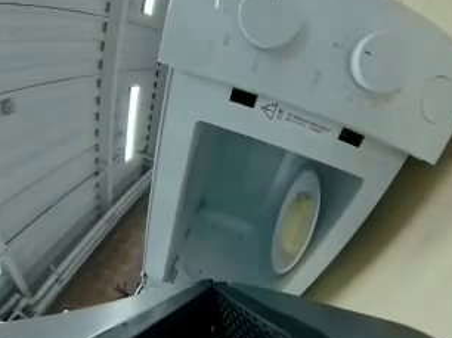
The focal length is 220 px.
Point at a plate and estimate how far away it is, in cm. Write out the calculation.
Pixel: (297, 222)
Edges: (279, 274), (313, 171)
Apparent span = sqrt((313 - 279)^2 + (274 - 171)^2) = 108 px
Physical span: about 15.3 cm
Distance = focal length * physical span / apparent span = 220 * 15.3 / 108 = 31.2 cm
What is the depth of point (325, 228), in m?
0.25
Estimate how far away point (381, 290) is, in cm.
18.2
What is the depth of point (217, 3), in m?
0.13
